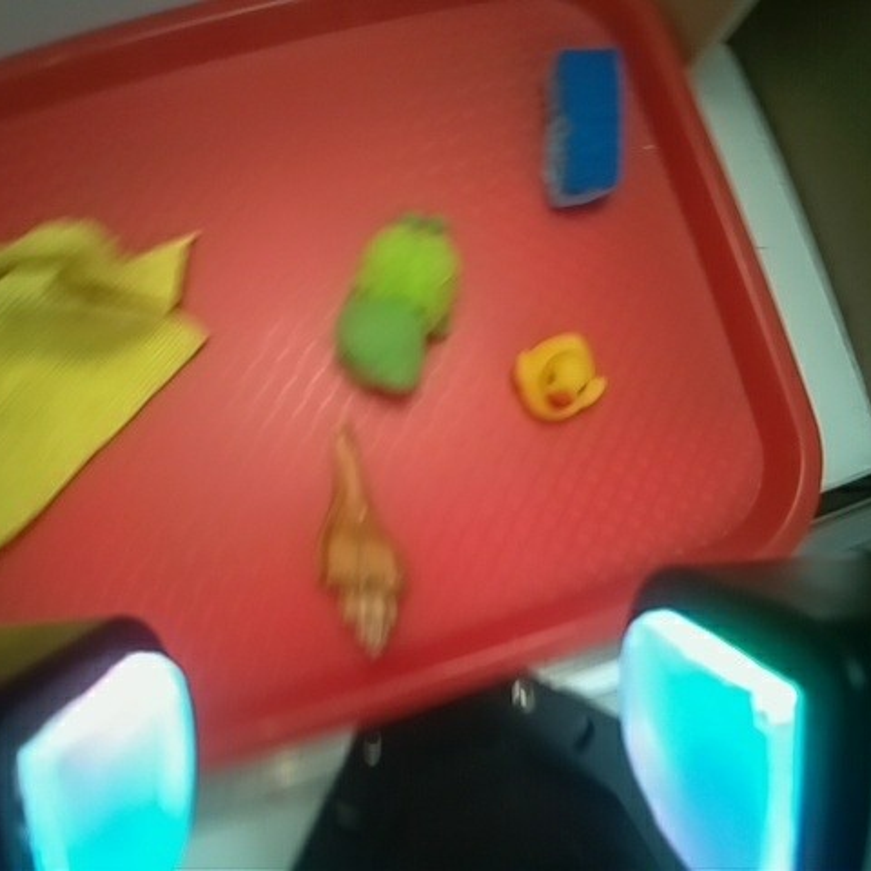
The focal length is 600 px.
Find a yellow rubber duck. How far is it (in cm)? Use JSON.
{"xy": [557, 381], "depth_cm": 23.3}
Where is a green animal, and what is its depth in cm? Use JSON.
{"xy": [396, 309], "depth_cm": 21.2}
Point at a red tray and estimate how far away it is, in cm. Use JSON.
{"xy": [274, 127], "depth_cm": 25.1}
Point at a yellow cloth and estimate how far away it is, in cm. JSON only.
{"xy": [17, 354], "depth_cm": 22.7}
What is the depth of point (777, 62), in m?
0.252
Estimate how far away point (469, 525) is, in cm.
24.1
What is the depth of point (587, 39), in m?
0.265
